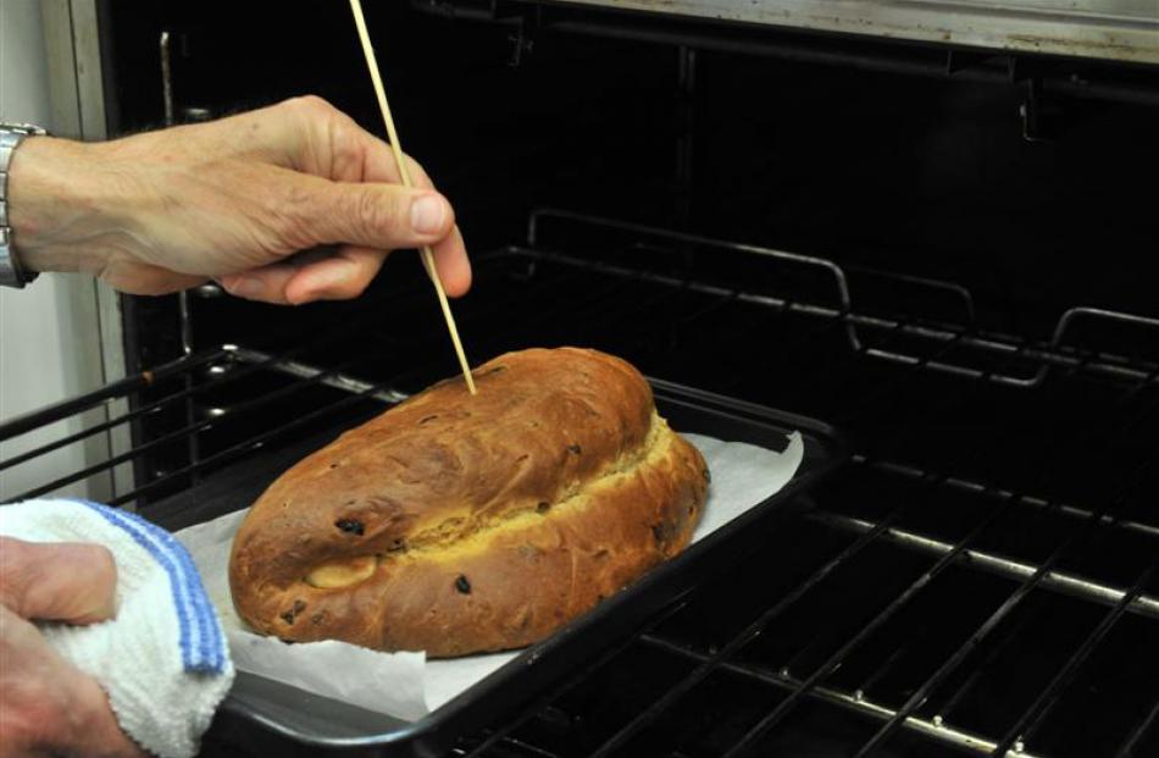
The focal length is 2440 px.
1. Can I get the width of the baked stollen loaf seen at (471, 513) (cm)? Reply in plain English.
The true width of the baked stollen loaf seen at (471, 513) is 13.1 cm.
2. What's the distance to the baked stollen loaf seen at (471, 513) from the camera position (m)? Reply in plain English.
The estimated depth of the baked stollen loaf seen at (471, 513) from the camera is 1.177 m.
